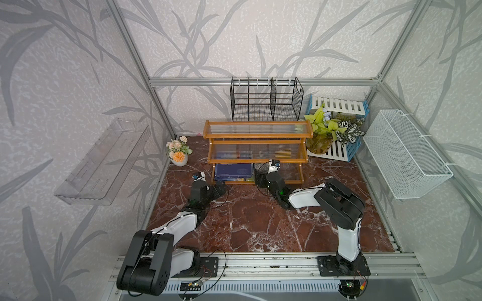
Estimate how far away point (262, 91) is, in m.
1.04
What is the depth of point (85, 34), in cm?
62.9
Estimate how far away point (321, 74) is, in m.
0.96
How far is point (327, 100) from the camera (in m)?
1.02
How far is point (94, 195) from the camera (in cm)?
66.5
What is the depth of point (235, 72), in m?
0.95
